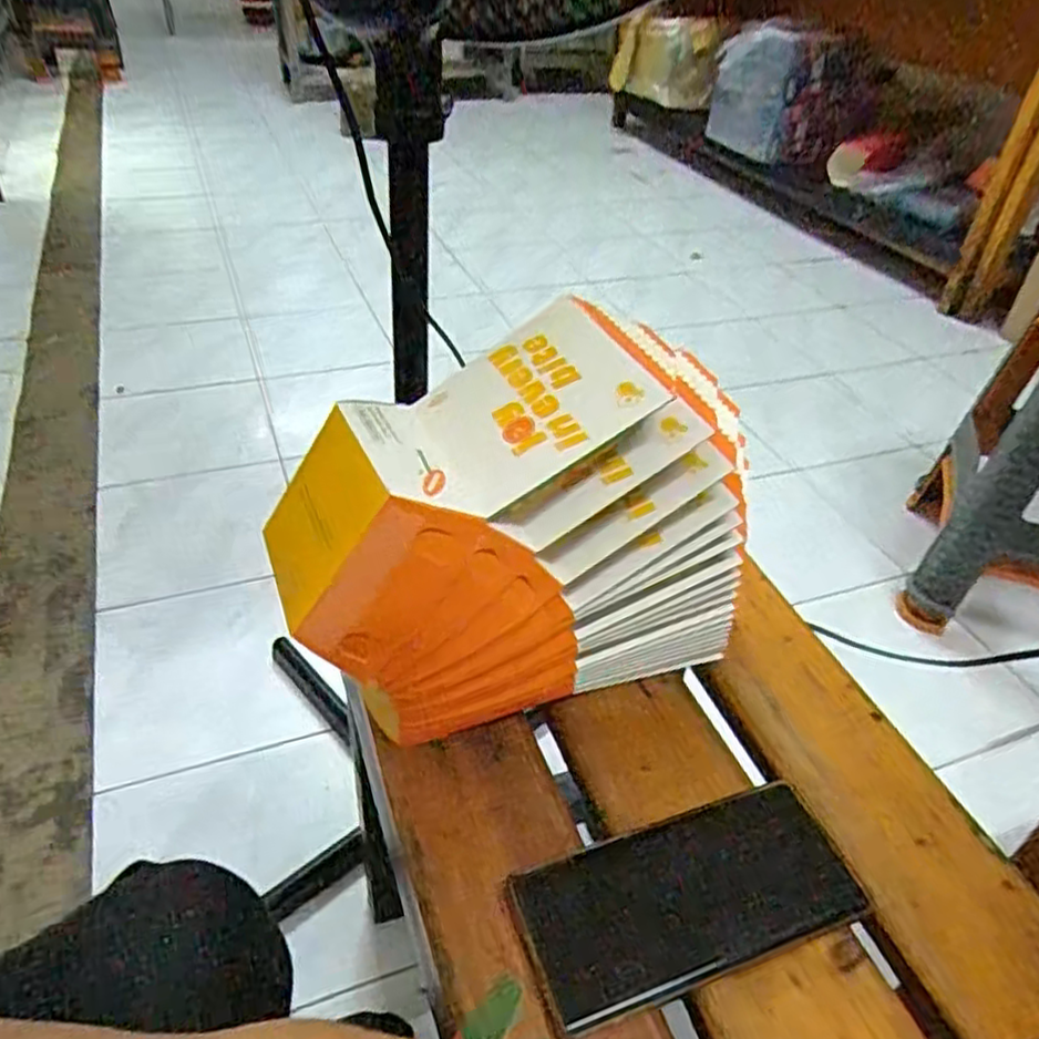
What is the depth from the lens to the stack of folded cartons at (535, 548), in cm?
44.0
